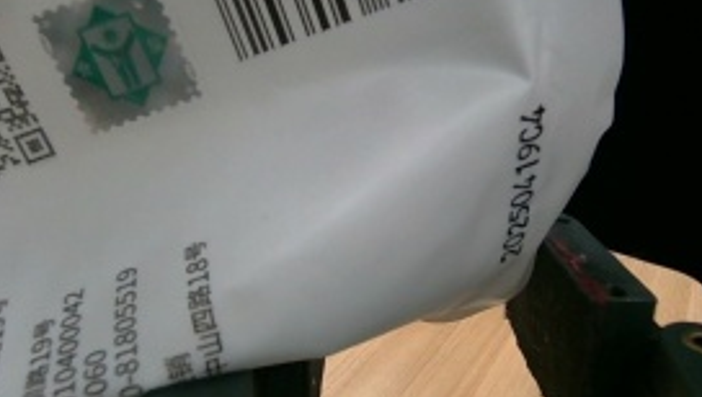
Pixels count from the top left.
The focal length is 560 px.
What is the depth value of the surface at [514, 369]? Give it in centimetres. 27.2
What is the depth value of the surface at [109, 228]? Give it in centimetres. 7.8
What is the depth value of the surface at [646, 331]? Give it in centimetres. 7.3
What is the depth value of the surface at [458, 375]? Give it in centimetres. 26.8
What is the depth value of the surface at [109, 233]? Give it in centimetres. 7.8
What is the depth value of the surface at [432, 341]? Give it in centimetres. 28.9
